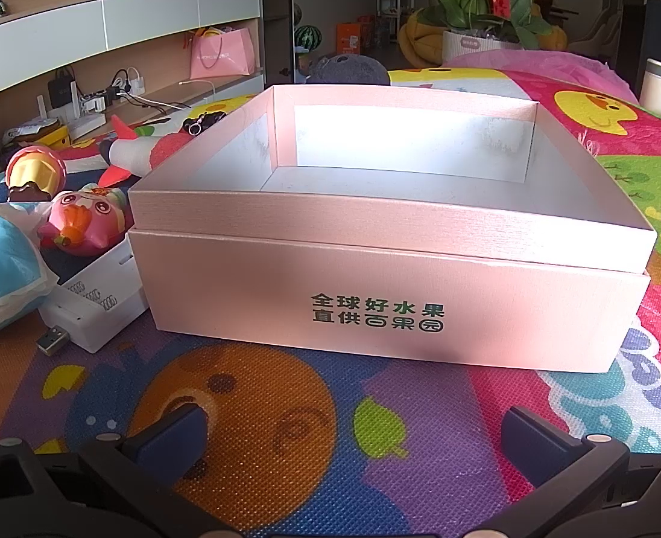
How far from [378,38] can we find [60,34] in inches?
163.88

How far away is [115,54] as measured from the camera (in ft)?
5.452

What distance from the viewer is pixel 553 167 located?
0.249 m

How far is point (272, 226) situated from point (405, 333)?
0.063 m

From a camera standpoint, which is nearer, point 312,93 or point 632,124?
point 312,93

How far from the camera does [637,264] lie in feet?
0.433

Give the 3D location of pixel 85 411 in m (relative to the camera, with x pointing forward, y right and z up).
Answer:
(0.155, -0.100, -0.055)

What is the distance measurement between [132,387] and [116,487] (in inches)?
4.36

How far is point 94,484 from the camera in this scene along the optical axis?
0.073 m

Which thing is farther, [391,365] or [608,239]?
[391,365]

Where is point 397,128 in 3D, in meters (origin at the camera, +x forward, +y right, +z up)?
(0.311, 0.047, 0.101)

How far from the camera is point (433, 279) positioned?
0.151 meters

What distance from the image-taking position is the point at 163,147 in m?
0.235

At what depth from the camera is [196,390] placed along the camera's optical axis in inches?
6.55

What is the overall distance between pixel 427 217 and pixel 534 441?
0.076m

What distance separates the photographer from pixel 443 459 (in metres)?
0.137

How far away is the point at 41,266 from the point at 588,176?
0.264 metres

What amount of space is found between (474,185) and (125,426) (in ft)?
0.882

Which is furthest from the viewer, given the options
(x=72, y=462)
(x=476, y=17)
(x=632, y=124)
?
(x=476, y=17)

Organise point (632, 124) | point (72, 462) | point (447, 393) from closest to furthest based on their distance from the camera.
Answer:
point (72, 462) < point (447, 393) < point (632, 124)

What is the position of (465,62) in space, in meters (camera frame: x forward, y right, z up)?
(0.773, 0.253, 0.401)

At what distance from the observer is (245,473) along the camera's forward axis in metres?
0.136

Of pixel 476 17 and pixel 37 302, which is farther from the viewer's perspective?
pixel 476 17
